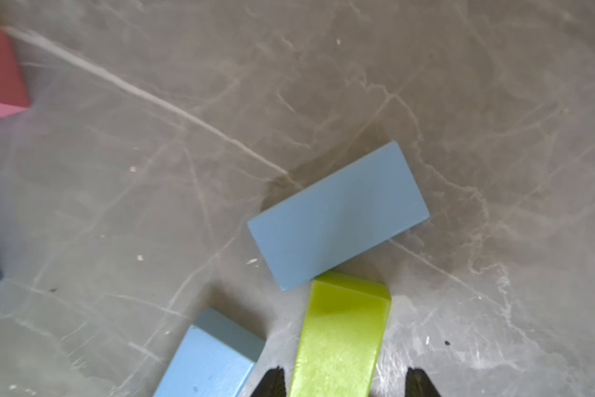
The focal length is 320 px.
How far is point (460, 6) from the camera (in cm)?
11.9
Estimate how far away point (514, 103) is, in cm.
12.2
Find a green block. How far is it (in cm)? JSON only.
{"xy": [346, 318], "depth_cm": 11.2}
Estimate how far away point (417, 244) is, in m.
0.129
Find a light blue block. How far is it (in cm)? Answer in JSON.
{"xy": [361, 206], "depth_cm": 11.4}
